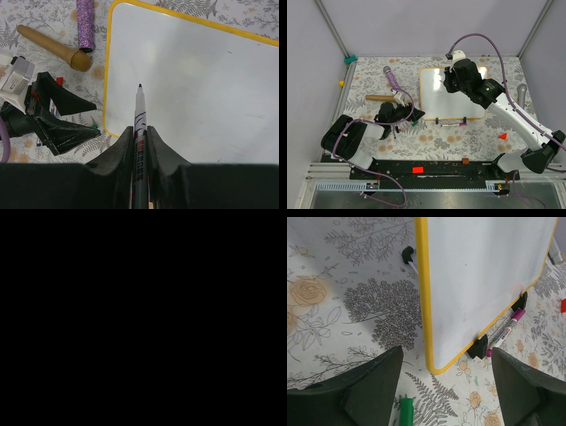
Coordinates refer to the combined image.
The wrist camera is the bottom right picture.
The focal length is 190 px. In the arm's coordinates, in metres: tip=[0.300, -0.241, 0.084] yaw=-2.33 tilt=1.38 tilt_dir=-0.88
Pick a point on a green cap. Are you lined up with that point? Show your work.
Green cap: pixel (405, 416)
Going straight down, the gripper lands at: (428, 361)
Error right in the picture ≈ -0.001 m
Error up in the picture ≈ -0.044 m
Picture right, in the arm's axes = (cos(yaw), sin(yaw)) = (cos(-2.33), sin(-2.33)) = (-0.688, -0.725)
Picture up, in the arm's axes = (-sin(yaw), cos(yaw)) = (0.725, -0.688)
Move = error right × picture right + error up × picture up = -0.001 × (-0.688, -0.725) + (-0.044) × (0.725, -0.688) = (-0.031, 0.031) m
New position = tip + move = (0.300, -0.241) + (-0.031, 0.031) = (0.269, -0.210) m
Length of the move = √((-0.031)² + 0.031²) = 0.044 m
Lined up (within 0.02 m)? 0.044 ≥ 0.02, so no
